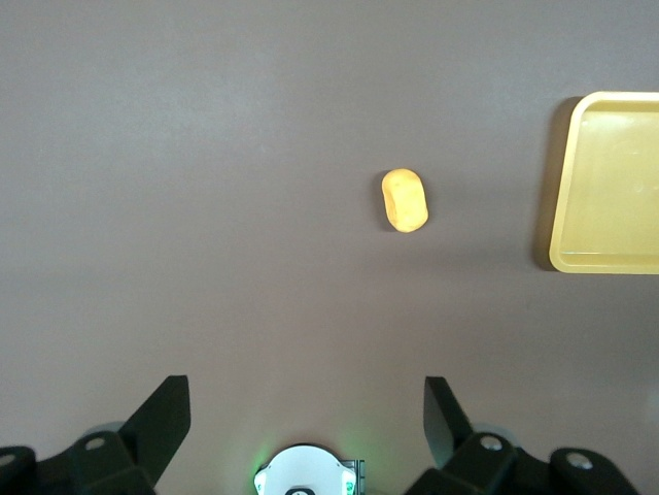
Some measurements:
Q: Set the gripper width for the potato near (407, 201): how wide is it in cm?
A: 6.0
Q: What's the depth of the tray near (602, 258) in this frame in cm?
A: 62.6
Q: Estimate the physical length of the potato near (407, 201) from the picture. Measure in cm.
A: 9.2
